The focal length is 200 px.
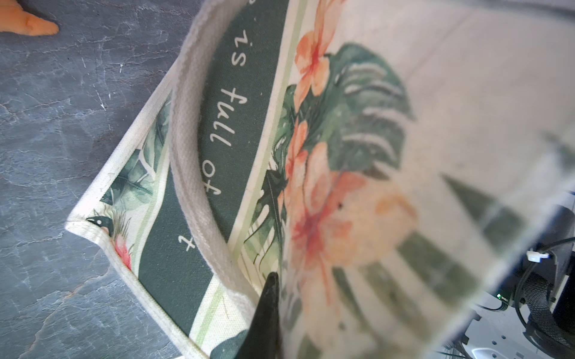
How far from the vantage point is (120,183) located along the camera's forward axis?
20.5cm

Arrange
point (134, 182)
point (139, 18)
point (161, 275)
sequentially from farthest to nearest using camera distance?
point (139, 18) > point (134, 182) > point (161, 275)

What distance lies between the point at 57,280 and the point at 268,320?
0.982 feet

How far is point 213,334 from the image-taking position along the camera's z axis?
157 mm

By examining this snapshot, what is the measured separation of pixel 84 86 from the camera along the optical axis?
0.684 ft

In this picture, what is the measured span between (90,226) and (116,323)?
0.132 meters

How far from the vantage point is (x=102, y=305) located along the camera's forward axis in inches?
9.57

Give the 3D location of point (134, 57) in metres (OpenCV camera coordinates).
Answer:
(-0.169, -0.119, 0.222)

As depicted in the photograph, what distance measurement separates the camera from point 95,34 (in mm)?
206

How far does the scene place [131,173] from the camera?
0.661 feet

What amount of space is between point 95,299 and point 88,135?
18.2 cm

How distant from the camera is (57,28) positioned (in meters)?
0.193

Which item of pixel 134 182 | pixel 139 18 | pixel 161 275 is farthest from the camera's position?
pixel 139 18

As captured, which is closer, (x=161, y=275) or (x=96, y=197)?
(x=161, y=275)

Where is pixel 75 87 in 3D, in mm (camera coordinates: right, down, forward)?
(-216, -82, 205)

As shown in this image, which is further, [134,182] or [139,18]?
[139,18]

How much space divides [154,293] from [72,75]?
0.219 meters

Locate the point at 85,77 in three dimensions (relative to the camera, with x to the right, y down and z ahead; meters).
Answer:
(-0.208, -0.092, 0.207)

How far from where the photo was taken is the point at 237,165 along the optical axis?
145mm

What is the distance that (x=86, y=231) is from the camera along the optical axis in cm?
21.1

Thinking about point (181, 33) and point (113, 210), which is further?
point (181, 33)

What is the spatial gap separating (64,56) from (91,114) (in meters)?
0.053

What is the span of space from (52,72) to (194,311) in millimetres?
254
